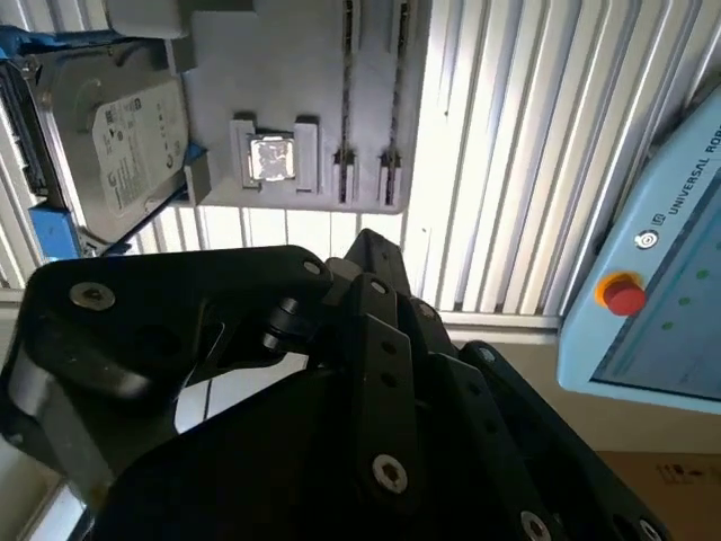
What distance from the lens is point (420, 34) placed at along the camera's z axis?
1.004ft

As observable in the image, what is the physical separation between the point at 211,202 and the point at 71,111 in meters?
0.164

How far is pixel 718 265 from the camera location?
0.366 metres

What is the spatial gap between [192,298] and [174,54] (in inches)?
10.15

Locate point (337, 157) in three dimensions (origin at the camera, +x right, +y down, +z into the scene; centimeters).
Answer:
(-1.7, -8.6, 34.0)

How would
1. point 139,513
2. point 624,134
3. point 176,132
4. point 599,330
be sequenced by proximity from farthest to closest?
point 599,330 > point 624,134 > point 176,132 > point 139,513

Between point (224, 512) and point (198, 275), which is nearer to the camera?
point (224, 512)

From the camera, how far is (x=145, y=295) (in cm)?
7.8

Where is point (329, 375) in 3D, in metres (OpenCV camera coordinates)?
(-0.006, 0.021, 0.087)

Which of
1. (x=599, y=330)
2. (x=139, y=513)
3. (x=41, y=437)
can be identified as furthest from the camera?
(x=599, y=330)

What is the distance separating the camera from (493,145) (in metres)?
0.348

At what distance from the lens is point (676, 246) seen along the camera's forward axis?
0.355 metres

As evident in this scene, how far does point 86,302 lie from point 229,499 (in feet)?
0.128

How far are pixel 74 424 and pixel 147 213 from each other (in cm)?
24.8

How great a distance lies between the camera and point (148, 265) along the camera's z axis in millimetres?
85

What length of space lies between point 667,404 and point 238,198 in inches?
18.50

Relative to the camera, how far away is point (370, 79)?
31.7cm

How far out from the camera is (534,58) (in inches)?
12.41

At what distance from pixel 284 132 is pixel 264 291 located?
0.267 metres

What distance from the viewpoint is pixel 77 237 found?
221 mm

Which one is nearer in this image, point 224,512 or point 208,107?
point 224,512

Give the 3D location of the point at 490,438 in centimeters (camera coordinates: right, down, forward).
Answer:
(2.3, 2.9, 7.7)

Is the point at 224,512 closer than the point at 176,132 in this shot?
Yes
